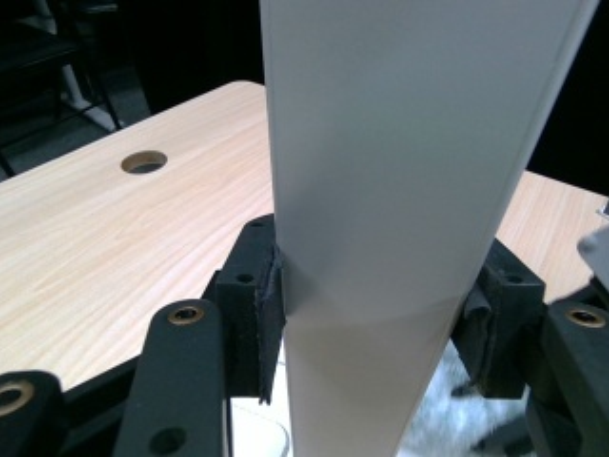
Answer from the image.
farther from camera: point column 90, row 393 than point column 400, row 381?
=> no
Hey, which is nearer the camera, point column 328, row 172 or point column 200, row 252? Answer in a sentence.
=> Point column 328, row 172 is closest.
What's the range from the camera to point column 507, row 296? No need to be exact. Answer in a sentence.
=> It's 7 cm away.
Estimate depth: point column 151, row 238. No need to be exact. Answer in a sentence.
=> It's about 37 cm away.
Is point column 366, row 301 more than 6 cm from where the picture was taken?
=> yes
